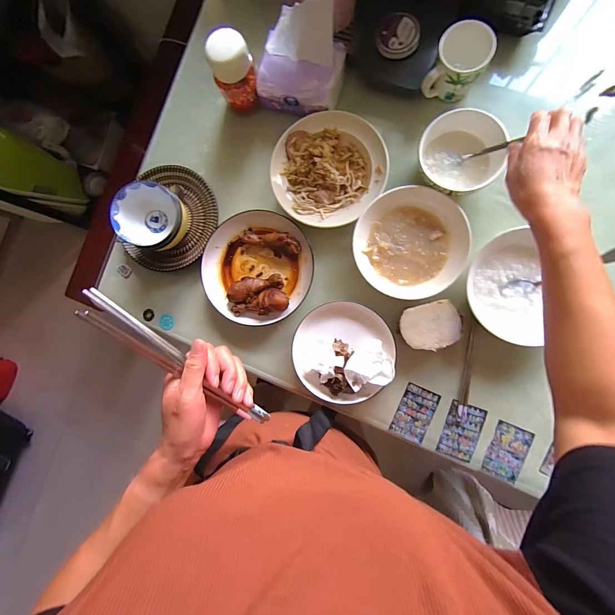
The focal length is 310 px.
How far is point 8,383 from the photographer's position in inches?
62.70

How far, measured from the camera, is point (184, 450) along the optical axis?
1.067 ft

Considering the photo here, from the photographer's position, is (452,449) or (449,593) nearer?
(449,593)

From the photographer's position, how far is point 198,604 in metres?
0.18

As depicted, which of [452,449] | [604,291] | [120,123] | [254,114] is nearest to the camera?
[604,291]

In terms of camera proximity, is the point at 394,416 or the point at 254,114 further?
the point at 254,114

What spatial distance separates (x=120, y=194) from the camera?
530mm

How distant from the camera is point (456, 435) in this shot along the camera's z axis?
539mm

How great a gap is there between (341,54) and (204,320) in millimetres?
517

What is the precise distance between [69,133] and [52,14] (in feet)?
1.29

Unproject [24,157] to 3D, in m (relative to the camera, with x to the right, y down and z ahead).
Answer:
(-1.102, -0.585, 1.225)

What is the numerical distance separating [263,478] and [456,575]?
0.16 meters

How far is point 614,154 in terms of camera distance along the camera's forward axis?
0.52 m

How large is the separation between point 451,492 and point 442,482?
0.166ft

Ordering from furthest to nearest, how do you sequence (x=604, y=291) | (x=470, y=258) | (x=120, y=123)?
(x=120, y=123)
(x=470, y=258)
(x=604, y=291)

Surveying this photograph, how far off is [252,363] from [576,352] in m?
0.47

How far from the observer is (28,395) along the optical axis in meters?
1.57

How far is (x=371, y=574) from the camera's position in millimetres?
200

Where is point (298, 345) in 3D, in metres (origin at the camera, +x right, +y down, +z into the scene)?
(-0.015, 0.066, 0.550)

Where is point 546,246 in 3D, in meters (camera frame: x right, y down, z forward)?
(0.262, -0.067, 0.345)

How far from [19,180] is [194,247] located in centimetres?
116.8

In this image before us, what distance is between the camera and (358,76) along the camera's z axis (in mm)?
642
